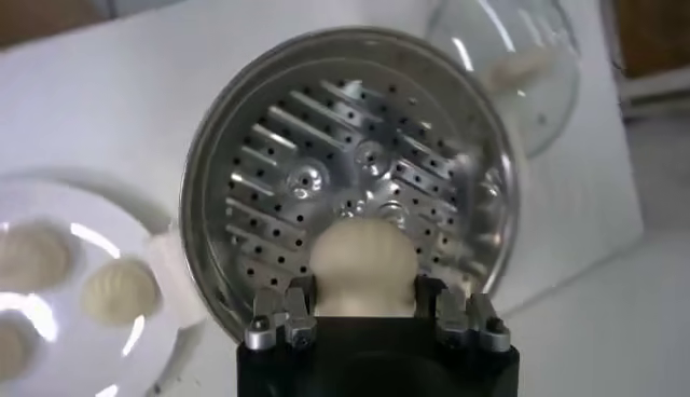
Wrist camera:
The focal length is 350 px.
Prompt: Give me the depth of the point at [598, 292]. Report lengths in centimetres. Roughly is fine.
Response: Approx. 58 cm

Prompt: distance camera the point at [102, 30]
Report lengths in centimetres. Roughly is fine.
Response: Approx. 41 cm

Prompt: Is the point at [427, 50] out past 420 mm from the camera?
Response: No

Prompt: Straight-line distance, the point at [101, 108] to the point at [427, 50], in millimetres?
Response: Approx. 377 mm

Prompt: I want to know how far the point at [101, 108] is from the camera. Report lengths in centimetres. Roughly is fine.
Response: Approx. 41 cm

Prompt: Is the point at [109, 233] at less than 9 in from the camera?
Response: No

